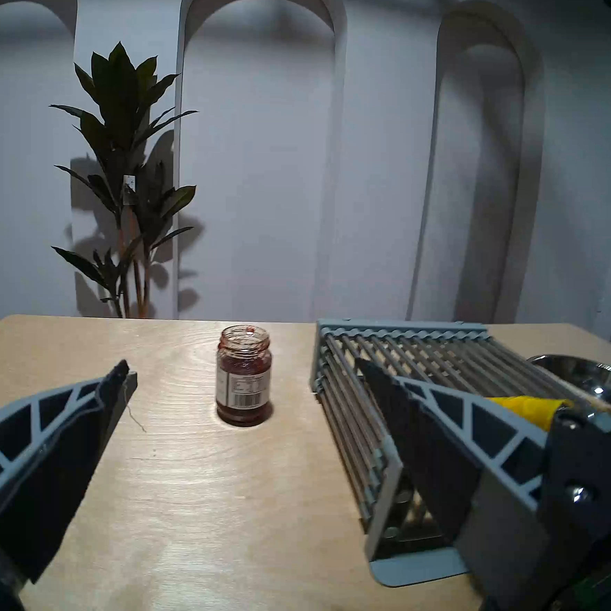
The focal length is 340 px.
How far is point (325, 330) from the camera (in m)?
0.377
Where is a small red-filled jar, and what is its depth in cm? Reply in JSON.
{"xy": [244, 357], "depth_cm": 32.9}
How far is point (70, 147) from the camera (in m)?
1.496
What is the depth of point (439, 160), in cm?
187.5
